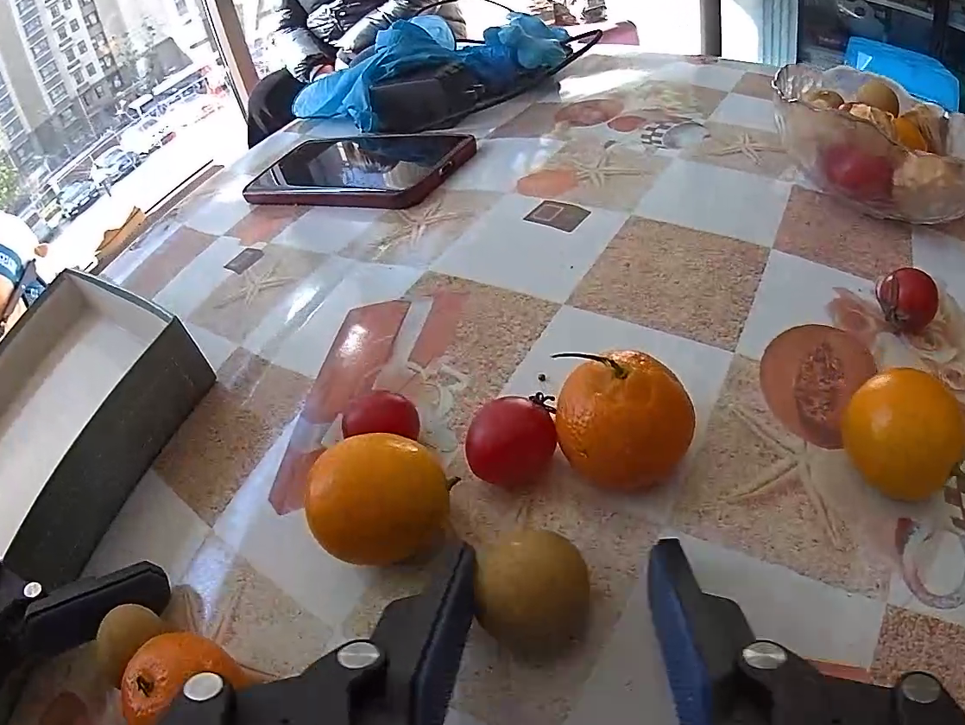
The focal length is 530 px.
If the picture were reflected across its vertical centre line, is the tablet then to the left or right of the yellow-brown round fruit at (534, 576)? right
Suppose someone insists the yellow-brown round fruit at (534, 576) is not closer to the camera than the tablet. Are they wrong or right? wrong
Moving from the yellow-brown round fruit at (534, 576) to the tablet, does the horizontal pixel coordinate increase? no
